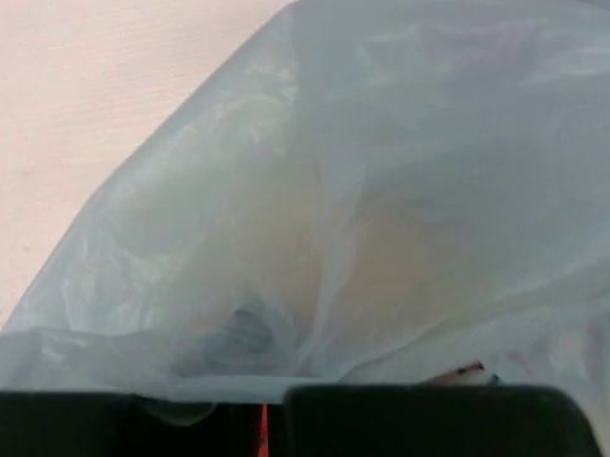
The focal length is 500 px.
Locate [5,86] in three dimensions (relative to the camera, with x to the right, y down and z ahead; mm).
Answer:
(-169, -80, 276)

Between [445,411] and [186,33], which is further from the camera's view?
[186,33]

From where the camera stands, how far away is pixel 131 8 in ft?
0.939

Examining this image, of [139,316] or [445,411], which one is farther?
[139,316]

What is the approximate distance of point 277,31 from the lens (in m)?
0.273

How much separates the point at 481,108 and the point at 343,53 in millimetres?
76

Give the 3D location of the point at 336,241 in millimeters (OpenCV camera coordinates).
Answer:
(16, 7, 253)

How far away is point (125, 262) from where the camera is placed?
0.838 ft

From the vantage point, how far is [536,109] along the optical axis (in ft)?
0.843

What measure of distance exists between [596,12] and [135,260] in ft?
0.895

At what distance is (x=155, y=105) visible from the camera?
277 millimetres

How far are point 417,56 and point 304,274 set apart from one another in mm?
127

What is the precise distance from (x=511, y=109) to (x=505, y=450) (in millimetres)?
253

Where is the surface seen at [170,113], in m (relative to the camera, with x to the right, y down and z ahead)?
(-0.075, -0.064, 0.276)

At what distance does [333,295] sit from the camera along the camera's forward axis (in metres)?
0.247

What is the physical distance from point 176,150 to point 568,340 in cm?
21.4

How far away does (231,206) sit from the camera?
260 millimetres

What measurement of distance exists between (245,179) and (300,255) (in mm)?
50

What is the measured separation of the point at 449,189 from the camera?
0.251m

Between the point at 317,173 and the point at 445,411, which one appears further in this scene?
the point at 317,173

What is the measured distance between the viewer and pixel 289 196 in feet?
0.852
